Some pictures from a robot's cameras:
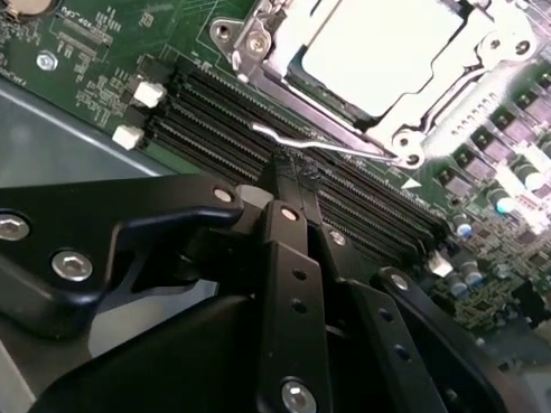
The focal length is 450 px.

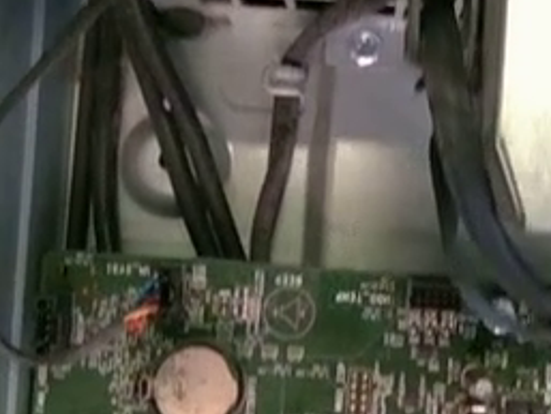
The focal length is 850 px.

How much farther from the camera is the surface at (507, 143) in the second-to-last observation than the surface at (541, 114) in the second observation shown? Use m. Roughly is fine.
0.07

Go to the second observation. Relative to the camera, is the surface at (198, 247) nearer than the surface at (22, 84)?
No.

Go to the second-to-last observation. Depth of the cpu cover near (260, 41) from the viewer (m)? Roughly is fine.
0.16

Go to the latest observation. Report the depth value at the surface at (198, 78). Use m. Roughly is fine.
0.23

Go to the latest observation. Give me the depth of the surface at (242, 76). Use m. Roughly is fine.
0.22

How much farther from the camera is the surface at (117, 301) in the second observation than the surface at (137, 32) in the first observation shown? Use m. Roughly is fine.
0.04

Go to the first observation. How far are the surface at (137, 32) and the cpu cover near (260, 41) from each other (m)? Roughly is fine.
0.05

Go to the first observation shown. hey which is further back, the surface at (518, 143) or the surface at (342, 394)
surface at (518, 143)

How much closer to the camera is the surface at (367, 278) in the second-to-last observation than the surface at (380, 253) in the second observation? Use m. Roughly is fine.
0.10

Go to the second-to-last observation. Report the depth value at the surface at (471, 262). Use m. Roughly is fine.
0.22

